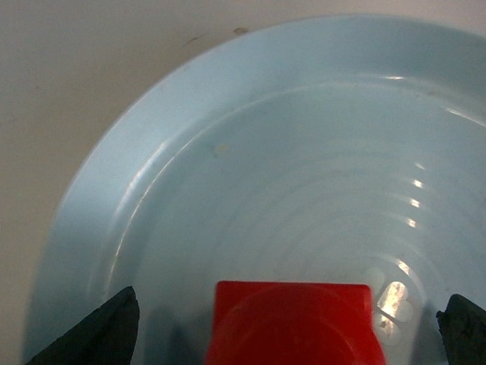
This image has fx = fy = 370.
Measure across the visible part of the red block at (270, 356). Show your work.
Physical size ≈ 3.6 cm
Edges: (206, 356), (383, 356)
Size in pixels = 383 − 206 = 177 px
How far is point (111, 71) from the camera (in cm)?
14.4
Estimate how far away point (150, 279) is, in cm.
11.2
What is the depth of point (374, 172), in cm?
12.4
